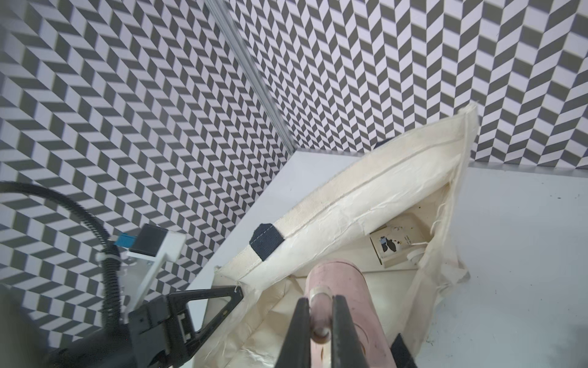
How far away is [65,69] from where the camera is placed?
378mm

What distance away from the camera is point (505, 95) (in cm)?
34.9

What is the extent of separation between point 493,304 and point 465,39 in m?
0.38

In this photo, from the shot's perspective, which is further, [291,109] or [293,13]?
[291,109]

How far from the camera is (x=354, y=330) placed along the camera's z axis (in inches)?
2.89

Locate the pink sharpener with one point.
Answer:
(337, 277)

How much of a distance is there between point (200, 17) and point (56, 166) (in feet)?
1.45

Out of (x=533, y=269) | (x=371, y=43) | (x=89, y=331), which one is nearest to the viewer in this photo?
(x=533, y=269)

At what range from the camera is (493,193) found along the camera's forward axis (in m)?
0.41

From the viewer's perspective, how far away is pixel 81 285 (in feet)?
1.51

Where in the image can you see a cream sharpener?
(397, 245)

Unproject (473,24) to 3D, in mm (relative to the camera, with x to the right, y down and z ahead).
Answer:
(266, -228, 310)

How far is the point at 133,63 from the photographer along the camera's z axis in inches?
17.47

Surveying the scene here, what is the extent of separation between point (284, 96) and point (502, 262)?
614mm

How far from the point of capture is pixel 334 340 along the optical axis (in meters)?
0.07

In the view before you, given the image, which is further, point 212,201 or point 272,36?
point 212,201

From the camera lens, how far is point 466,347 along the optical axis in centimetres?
28.5

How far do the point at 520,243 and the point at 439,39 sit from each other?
34.2 centimetres

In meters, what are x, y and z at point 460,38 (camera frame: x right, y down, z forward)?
(0.262, -0.221, 0.329)
